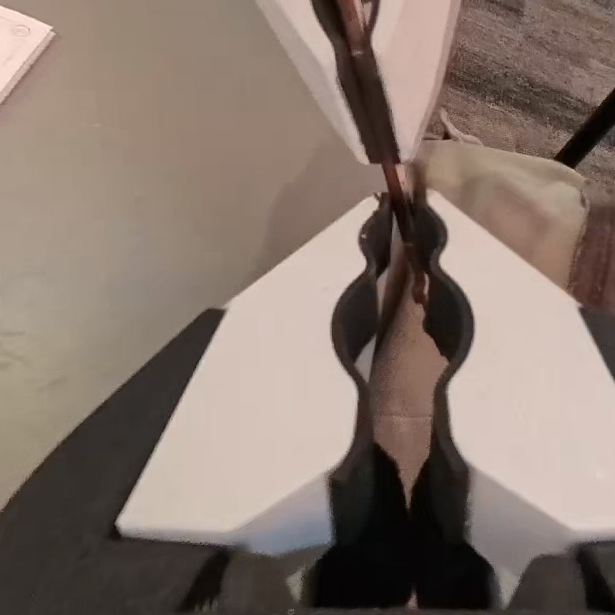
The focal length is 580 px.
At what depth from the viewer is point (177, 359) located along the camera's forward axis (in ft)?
0.304

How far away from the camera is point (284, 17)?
12.5cm

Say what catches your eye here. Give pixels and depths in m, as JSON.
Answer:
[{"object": "counter", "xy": [140, 181], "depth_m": 0.258}]

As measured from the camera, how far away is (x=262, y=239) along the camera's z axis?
10.12 inches

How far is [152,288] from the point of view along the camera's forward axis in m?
0.240

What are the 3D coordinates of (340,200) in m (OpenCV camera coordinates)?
(0.018, -0.053, 0.272)

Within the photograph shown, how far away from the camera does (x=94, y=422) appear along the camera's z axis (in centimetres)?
8.4

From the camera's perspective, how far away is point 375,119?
126 mm

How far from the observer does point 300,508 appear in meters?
0.070

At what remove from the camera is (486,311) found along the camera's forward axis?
93 mm

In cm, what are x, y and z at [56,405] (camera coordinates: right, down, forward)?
(-8.1, 3.1, 21.9)
